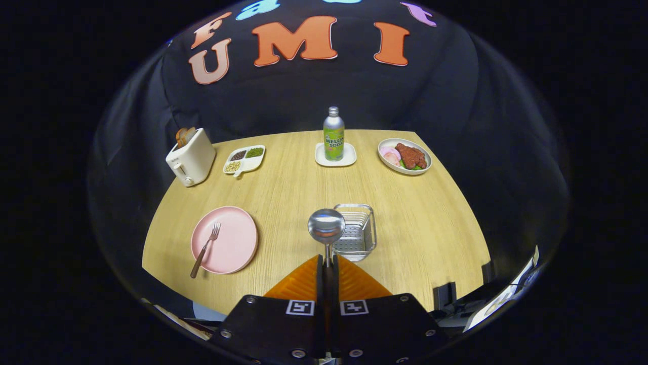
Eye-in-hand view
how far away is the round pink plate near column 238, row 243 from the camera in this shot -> Around 12.9 in.
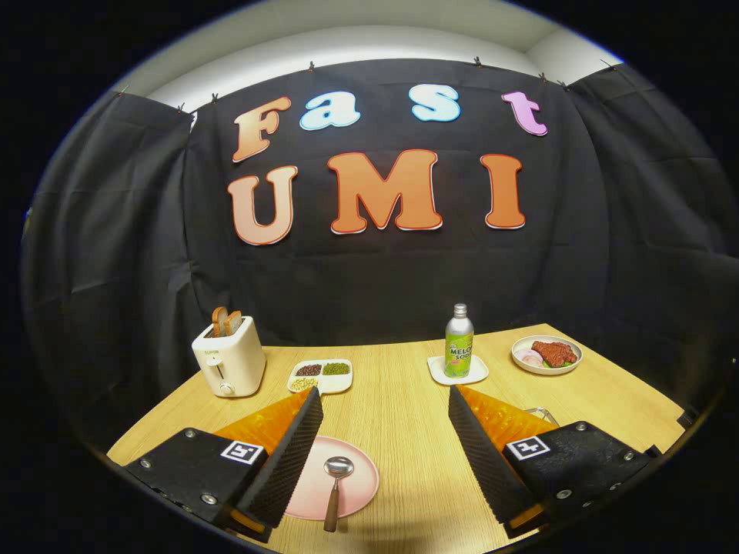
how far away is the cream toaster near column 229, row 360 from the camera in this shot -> Around 17.8 in.
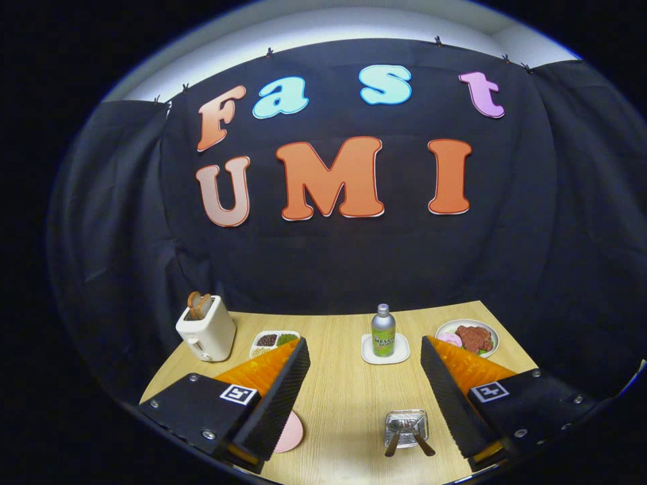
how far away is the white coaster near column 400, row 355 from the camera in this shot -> Around 19.6 in.
